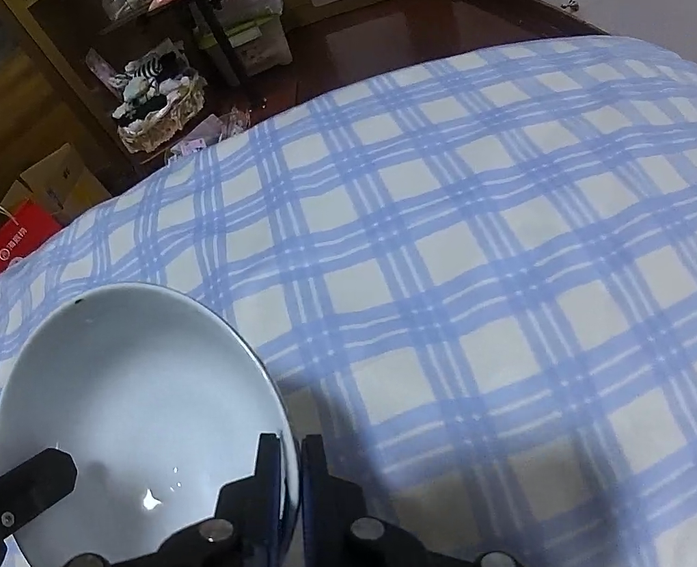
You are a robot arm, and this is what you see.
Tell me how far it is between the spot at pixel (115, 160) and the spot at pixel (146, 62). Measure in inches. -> 12.8 in
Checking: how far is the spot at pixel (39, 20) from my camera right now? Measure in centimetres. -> 74.7 cm
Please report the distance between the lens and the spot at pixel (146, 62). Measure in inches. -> 41.0 in
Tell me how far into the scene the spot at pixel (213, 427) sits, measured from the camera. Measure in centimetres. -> 13.2 cm
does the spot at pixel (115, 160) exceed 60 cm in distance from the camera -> yes
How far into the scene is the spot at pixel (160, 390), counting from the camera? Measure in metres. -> 0.133 m
